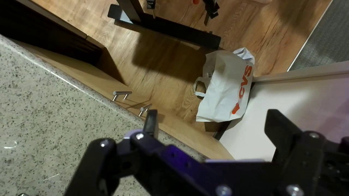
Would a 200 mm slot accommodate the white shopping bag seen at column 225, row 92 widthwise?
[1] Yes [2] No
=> 2
